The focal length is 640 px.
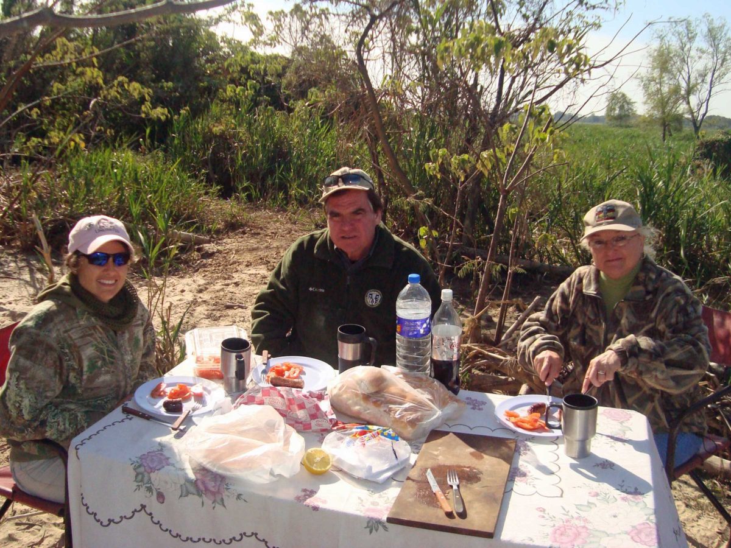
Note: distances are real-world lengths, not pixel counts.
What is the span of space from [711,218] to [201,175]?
21.2 ft

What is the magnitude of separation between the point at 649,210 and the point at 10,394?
16.5ft

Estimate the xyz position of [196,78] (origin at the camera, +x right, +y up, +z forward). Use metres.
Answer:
(-3.61, 4.16, 13.75)

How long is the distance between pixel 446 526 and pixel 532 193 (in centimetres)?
446

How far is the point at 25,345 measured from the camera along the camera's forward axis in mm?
2158

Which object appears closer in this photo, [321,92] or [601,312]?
[601,312]

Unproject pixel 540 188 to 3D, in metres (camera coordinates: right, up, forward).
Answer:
(1.59, 0.78, 5.86)

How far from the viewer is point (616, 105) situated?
5.31 m

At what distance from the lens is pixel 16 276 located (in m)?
5.66

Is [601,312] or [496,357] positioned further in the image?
[496,357]

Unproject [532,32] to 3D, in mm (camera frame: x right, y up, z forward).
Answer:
(1176, 1705, 4551)

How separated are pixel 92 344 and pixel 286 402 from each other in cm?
81

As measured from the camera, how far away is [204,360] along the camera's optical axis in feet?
8.16

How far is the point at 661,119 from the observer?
1635 inches

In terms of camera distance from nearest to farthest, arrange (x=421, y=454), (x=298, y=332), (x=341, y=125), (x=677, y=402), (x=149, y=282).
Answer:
(x=421, y=454), (x=677, y=402), (x=298, y=332), (x=149, y=282), (x=341, y=125)

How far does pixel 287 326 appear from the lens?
322cm

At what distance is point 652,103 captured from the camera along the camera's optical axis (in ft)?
134

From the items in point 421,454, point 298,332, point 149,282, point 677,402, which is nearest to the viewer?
point 421,454

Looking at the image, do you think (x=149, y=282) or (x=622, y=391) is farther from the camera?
(x=149, y=282)

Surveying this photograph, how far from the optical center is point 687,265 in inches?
211

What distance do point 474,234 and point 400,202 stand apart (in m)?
0.78

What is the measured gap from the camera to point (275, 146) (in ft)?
31.7

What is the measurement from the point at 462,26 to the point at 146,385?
351cm
